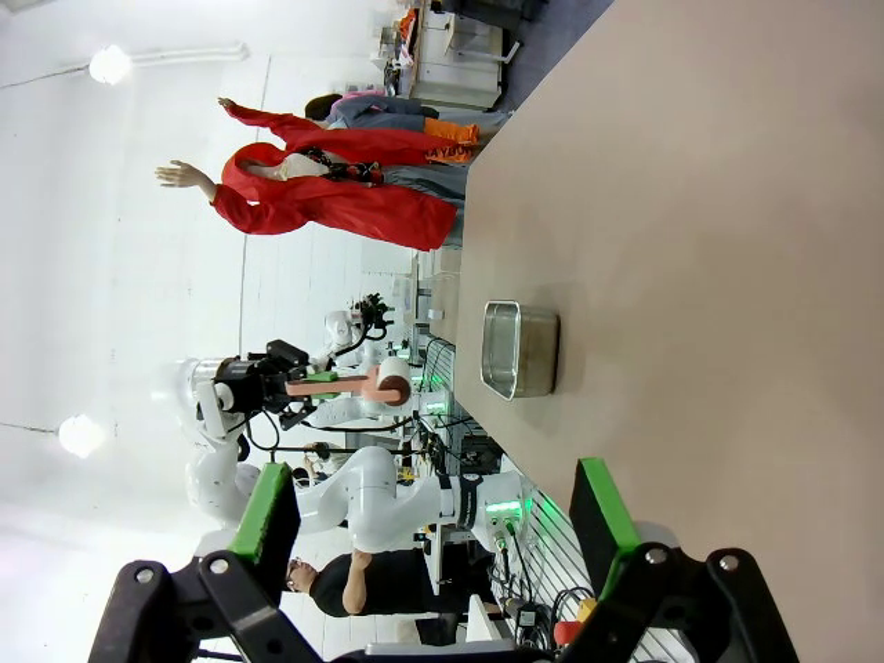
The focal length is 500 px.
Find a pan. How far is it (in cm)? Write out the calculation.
Location: (521, 350)
Endpoints: (516, 399), (523, 304)
Size in the image = sqrt((523 - 516)**2 + (399 - 304)**2) = 95 px
Real size ~ 11.8 cm
Distance from the camera = focal length * real size / size in the image = 500 * 11.8 / 95 = 62.1 cm
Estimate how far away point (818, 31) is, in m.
0.196
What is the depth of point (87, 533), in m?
3.874
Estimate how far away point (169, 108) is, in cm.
418.9
